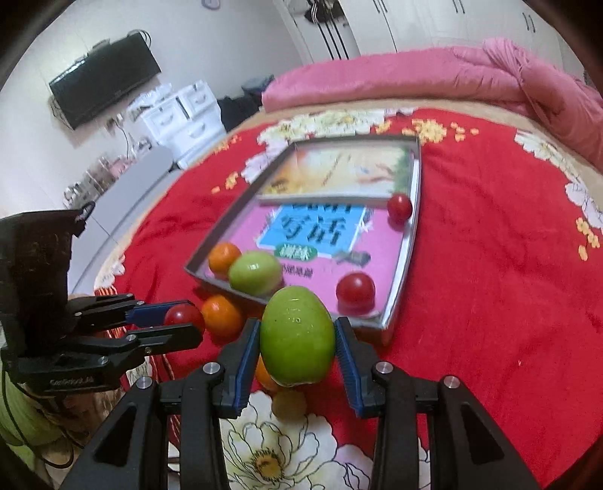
From the look of it, point column 370, row 151 is 31.3 cm from the camera.
Taking depth into account, point column 370, row 151 and point column 139, row 196 are 124.5 cm apart.
The camera depth at point column 257, row 75 is 189.7 cm.
The distance from point column 165, row 138 to point column 258, row 416 is 152.4 cm.
